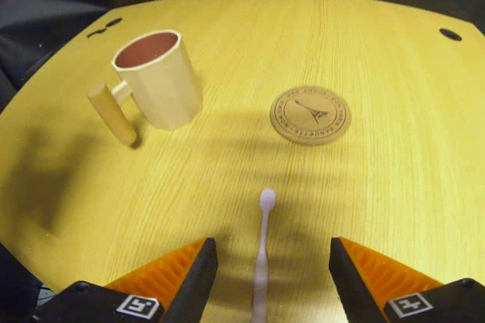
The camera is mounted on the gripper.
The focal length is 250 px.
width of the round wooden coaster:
8.9 cm
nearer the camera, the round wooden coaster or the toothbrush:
the toothbrush
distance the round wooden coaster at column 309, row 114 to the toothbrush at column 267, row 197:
11.6 cm
